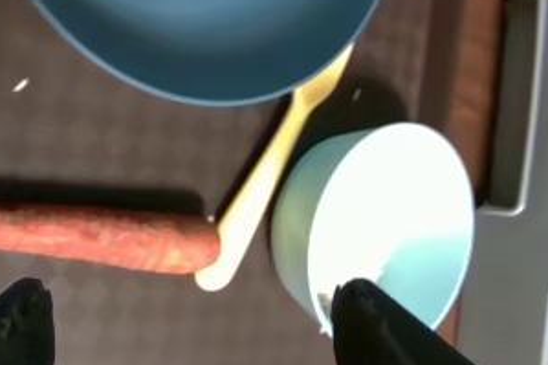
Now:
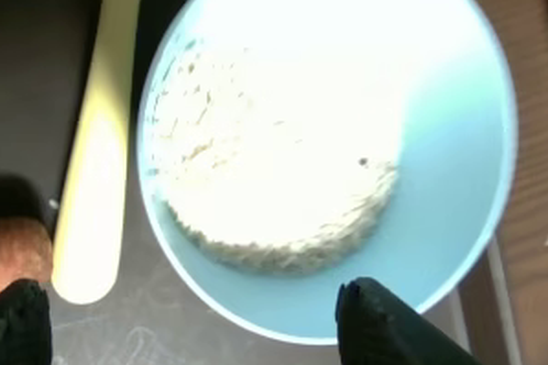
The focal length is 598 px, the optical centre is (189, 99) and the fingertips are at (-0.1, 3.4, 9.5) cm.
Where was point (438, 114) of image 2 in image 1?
[409, 264]
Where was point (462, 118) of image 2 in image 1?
[423, 272]
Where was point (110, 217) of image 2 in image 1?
[245, 242]
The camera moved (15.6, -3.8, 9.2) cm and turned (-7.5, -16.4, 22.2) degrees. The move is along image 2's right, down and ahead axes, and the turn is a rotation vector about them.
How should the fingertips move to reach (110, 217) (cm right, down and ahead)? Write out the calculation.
Match in image 1: (245, 242)
Lens distortion: small
Without the rotation = (245, 242) rotated by (7.5, 16.4, -22.2) degrees = (460, 103)
Parallax in x = 460 - 110 = 350 px
Pixels from centre = 460 - 189 = 271 px
Depth = (focal length * move right - pixels from centre * move ahead) / parallax = (598 * 15.6 - 271 * 9.2) / 350 = (9328.8 - 2493.2) / 350 = 6835.6 / 350 = 19.5 cm
Right of the camera = (x - centre x) * depth / focal length = (110 - 189) * 19.5 / 598 = -2.6 cm
Down from the camera = (y - centre y) * depth / focal length = (217 - 99) * 19.5 / 598 = 3.8 cm
From the fingertips = (right, down, depth) - fingertips = (-2.6, 3.8, 19.5) - (-0.1, 3.4, 9.5) = (-2.5, 0.4, 10.0) cm
Between the fingers? no
